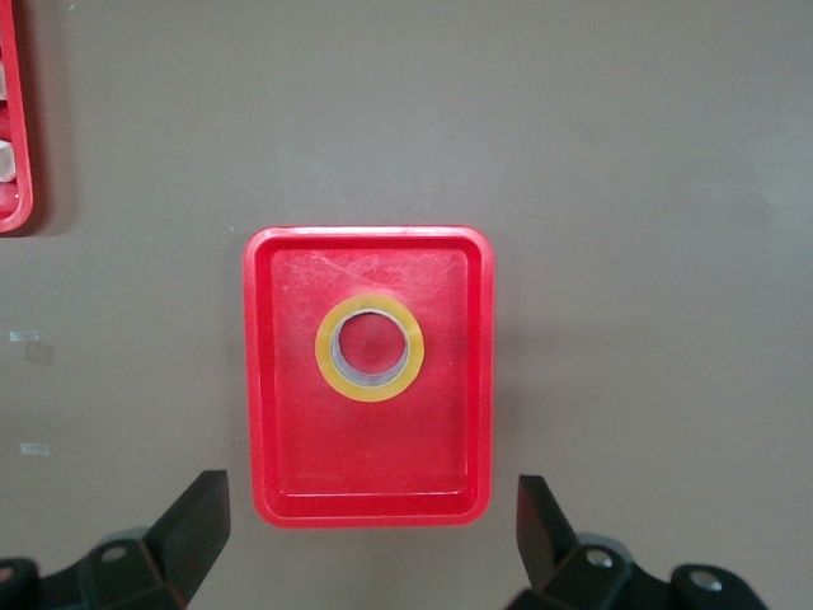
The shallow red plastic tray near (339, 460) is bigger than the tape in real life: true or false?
true
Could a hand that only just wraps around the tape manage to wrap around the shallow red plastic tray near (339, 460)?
no
